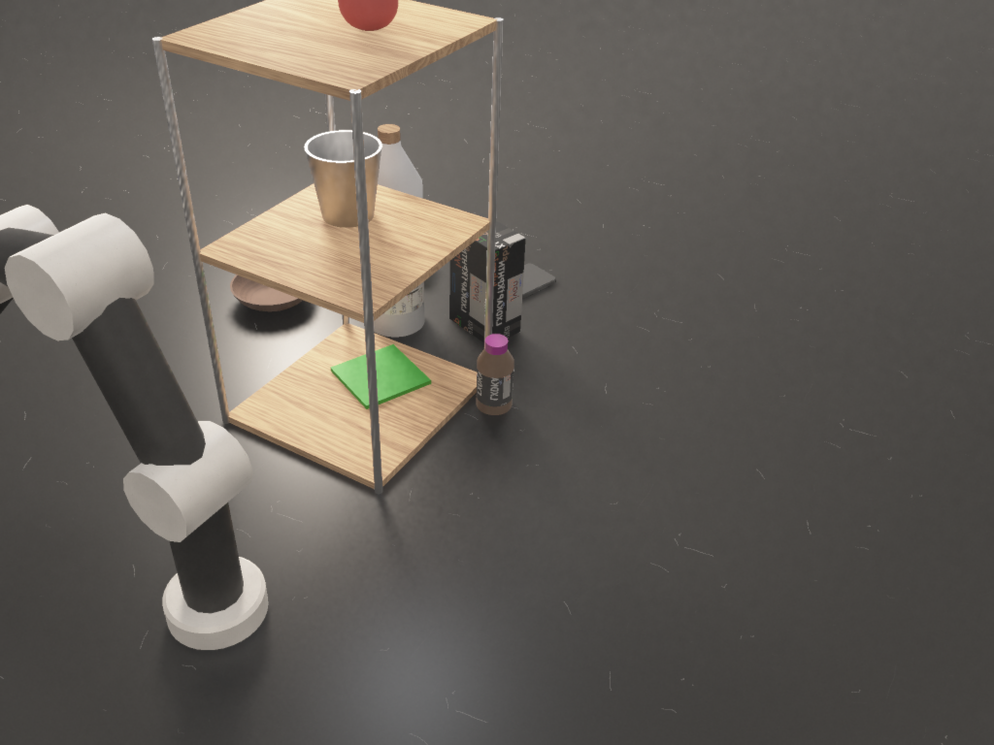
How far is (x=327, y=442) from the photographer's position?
1.23 metres

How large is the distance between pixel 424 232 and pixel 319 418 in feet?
0.95

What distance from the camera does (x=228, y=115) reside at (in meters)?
2.08

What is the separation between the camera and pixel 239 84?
2223 millimetres

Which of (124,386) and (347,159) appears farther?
(347,159)

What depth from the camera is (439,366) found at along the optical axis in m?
1.37

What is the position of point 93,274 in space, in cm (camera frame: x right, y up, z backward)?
(-33.2, 8.1, -78.8)

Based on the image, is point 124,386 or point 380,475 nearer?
point 124,386

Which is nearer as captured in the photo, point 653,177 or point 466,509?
point 466,509

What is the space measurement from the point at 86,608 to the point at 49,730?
14.5 cm

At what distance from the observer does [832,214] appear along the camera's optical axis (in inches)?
70.88

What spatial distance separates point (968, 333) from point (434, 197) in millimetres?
947

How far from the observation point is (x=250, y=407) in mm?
1279

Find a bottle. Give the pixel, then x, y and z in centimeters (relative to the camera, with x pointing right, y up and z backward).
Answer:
(495, 376), at (-0.2, -0.6, -126.0)

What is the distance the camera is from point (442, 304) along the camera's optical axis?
151.4 centimetres

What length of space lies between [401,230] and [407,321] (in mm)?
273

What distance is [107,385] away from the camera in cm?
83.4

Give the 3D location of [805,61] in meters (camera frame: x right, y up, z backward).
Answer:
(0.797, 0.805, -2.478)

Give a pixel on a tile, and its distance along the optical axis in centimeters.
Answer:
[389, 375], 133.4 centimeters
